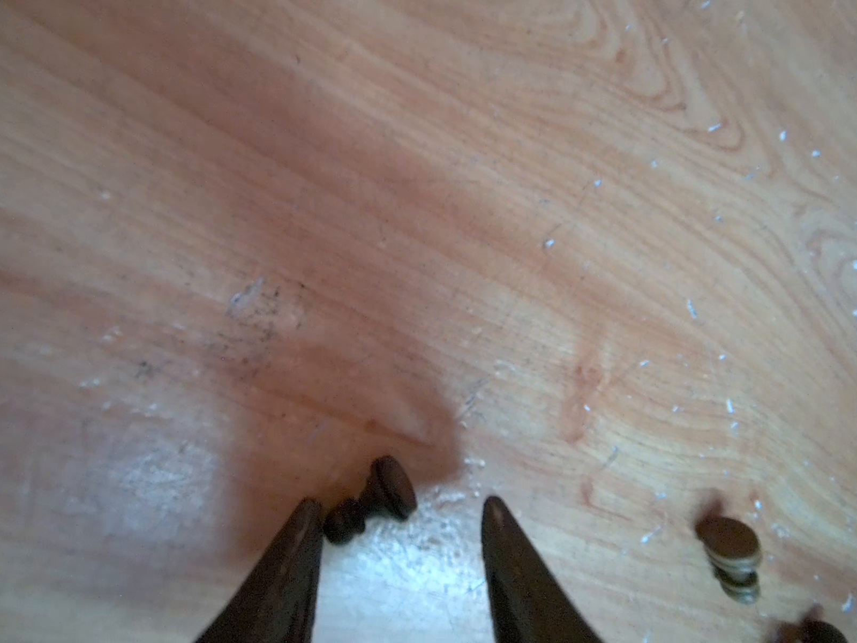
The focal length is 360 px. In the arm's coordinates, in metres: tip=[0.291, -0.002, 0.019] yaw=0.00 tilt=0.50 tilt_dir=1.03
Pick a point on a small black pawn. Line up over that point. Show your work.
Small black pawn: at (390, 487)
Where the gripper would land: (399, 514)
Error right in the picture ≈ -0.002 m
Error up in the picture ≈ 0.008 m
Picture right, in the arm's axes = (cos(yaw), sin(yaw)) = (cos(0.00), sin(0.00)) = (1.000, 0.000)
Picture up, in the arm's axes = (-sin(yaw), cos(yaw)) = (0.000, 1.000)
Move = error right × picture right + error up × picture up = -0.002 × (1.000, 0.000) + 0.008 × (0.000, 1.000) = (-0.002, 0.008) m
Goal = tip + move = (0.291, -0.002) + (-0.002, 0.008) = (0.289, 0.006) m
Length of the move = √((-0.002)² + 0.008²) = 0.008 m
Already lined up (within 0.02 m)? 0.008 < 0.02, so yes
